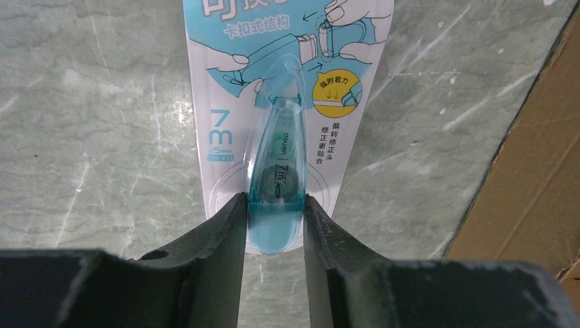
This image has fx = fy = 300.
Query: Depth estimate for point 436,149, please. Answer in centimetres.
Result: 16.1 cm
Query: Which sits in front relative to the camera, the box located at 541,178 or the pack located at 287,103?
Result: the pack
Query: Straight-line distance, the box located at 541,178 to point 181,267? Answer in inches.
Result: 8.4 in
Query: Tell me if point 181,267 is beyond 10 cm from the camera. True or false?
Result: false
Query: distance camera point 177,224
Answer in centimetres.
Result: 17.9 cm
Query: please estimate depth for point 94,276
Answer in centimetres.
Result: 3.7 cm
